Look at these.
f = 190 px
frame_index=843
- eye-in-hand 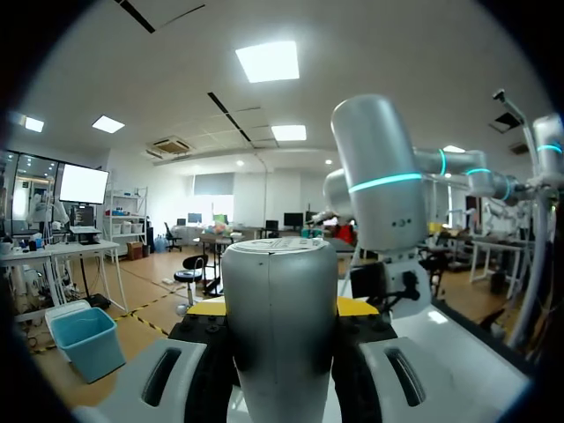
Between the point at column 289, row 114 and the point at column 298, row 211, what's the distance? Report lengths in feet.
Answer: Roughly 9.2 feet in a straight line.
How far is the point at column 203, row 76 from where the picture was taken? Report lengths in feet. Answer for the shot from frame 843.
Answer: Its depth is about 5.0 feet.
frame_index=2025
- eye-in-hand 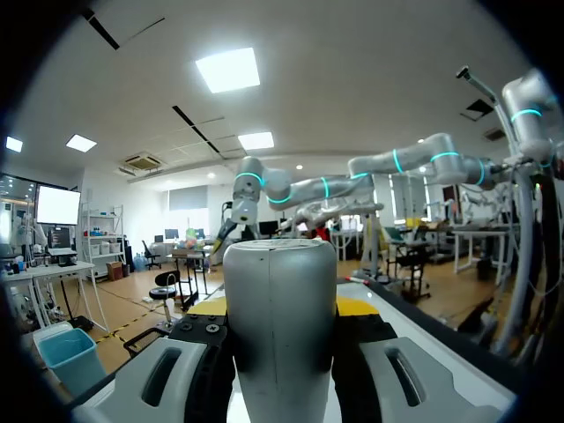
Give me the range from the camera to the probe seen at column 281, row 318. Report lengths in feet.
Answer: Somewhere near 0.2 feet.
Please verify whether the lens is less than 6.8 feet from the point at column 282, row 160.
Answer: Nope.
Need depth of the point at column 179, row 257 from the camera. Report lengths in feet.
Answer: Roughly 6.4 feet.
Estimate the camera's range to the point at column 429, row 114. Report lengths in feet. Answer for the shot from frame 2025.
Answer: I'd say 6.7 feet.
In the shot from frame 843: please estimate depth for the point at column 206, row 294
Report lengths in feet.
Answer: Depth: 7.0 feet.
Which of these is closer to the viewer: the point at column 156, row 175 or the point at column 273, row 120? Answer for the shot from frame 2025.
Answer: The point at column 273, row 120 is nearer the lens.
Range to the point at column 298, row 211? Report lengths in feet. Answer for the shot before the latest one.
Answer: Somewhere near 16.3 feet.
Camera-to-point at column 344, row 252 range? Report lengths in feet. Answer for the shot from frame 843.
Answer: The camera is 5.3 feet from the point at column 344, row 252.
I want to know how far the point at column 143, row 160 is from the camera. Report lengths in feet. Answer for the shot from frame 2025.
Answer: 10.0 feet, roughly.
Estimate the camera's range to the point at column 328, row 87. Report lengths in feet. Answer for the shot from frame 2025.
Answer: I'd say 6.0 feet.
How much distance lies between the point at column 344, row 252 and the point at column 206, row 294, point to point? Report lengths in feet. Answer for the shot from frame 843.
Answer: The distance is about 5.9 feet.
